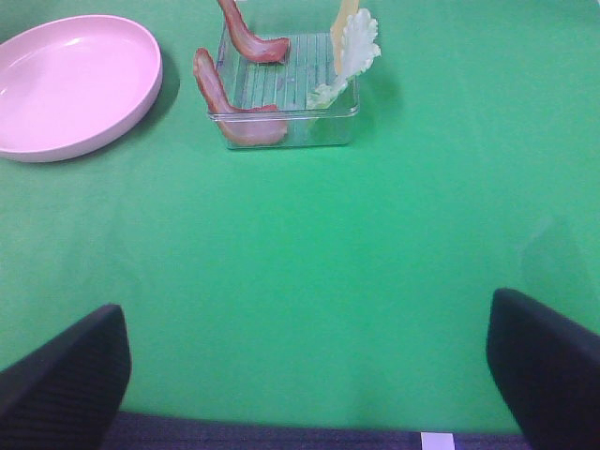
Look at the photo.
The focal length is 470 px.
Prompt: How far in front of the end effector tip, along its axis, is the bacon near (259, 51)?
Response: About 43.1cm.

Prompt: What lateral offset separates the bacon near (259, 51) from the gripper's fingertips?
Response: 3.5cm to the left or so.

